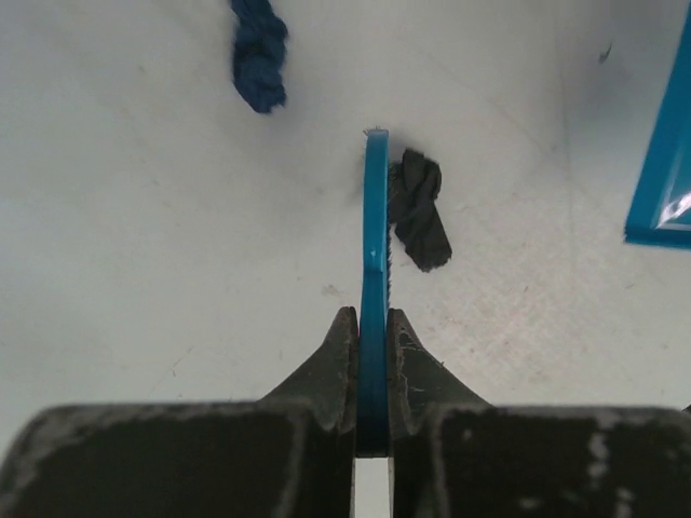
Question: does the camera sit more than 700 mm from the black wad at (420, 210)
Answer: no

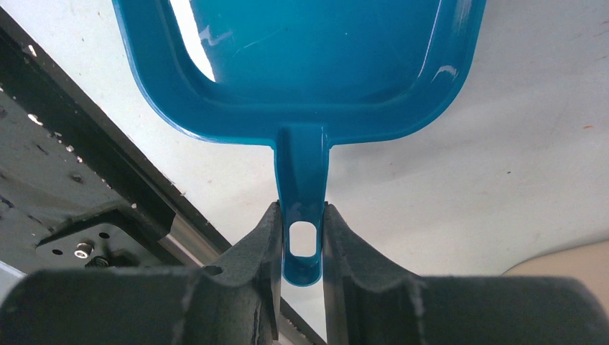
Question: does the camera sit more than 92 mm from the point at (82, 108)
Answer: yes

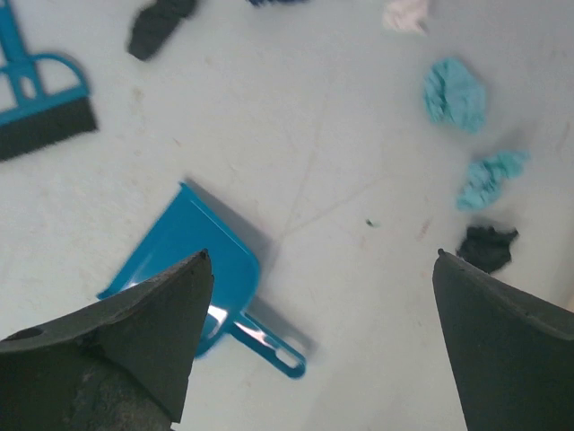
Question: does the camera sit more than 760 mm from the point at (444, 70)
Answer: no

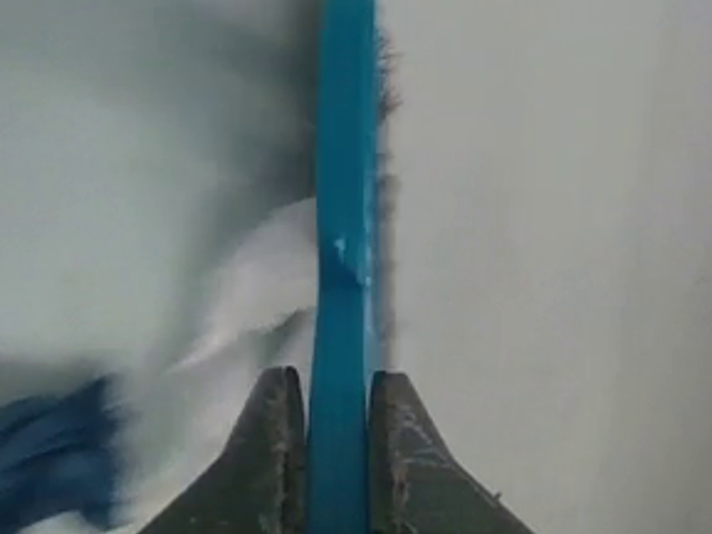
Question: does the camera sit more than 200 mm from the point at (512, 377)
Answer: yes

